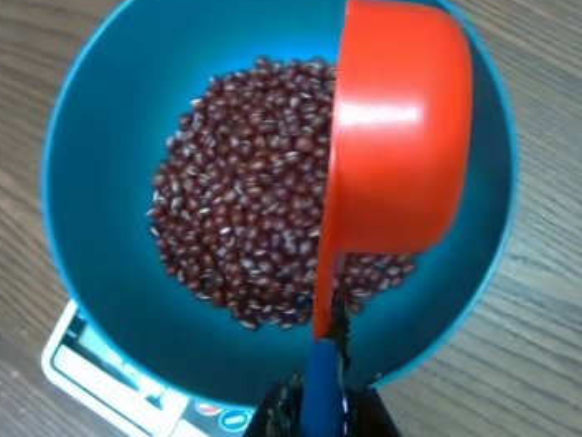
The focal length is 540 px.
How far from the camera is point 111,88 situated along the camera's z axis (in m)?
0.227

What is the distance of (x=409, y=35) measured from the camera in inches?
4.62

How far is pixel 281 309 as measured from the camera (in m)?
0.229

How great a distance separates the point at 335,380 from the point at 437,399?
0.202 m

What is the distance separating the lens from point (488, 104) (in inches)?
6.99

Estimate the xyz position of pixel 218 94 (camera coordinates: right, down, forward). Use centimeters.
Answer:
(-3.2, -5.6, 24.6)

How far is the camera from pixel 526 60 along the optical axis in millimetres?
275

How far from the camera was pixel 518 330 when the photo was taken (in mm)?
259

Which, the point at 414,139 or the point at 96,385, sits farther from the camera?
the point at 96,385

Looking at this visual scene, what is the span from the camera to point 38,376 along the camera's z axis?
301mm

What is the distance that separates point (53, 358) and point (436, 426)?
197 mm

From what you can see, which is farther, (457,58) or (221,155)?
(221,155)

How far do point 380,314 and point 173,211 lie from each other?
9.8cm

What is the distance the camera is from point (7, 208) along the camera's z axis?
0.317 meters

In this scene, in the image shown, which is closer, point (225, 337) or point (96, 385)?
point (225, 337)

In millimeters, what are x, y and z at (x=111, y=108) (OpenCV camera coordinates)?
(-74, -46, 231)

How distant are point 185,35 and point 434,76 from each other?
150 mm

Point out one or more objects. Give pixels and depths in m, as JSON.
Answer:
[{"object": "red scoop", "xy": [393, 137], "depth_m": 0.113}, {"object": "bowl", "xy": [99, 137], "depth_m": 0.229}]
